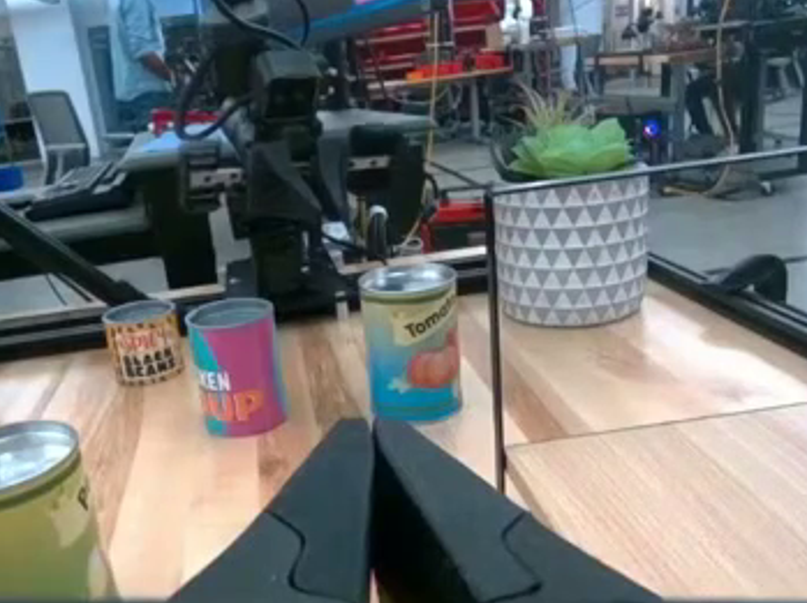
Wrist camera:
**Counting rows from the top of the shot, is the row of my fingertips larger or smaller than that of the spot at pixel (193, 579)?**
smaller

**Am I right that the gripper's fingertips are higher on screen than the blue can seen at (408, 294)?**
no

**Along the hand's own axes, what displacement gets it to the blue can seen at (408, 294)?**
right: 0.057 m, down: 0.102 m, forward: 0.379 m

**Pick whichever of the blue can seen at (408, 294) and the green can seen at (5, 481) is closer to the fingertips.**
green can

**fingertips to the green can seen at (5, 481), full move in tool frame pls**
left: 0.137 m, down: 0.119 m, forward: 0.178 m

